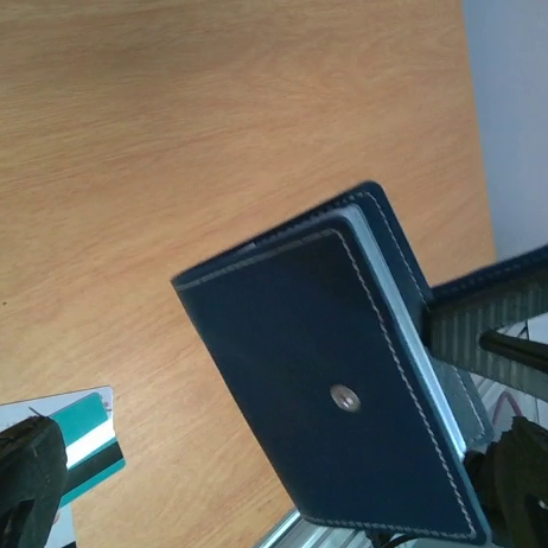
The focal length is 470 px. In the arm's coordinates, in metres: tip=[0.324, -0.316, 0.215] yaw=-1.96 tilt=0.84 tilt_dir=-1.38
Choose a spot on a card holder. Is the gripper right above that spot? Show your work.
Card holder: pixel (306, 313)
Spot straight below the gripper: (22, 333)
Error right in the image ≈ 0.033 m
Error up in the image ≈ 0.023 m
Image right, in the arm's axes = (cos(yaw), sin(yaw)) = (cos(-1.96), sin(-1.96)) = (-0.379, -0.925)
Image up, in the arm's axes = (-sin(yaw), cos(yaw)) = (0.925, -0.379)
Move = error right · image right + error up · image up = 0.033 · (-0.379, -0.925) + 0.023 · (0.925, -0.379) = (0.009, -0.039) m
New position = tip + move = (0.324, -0.316) + (0.009, -0.039) = (0.333, -0.355) m
Length of the move = √(0.009² + (-0.039)²) = 0.040 m
Lined up (within 0.02 m)? 0.040 ≥ 0.02, so no
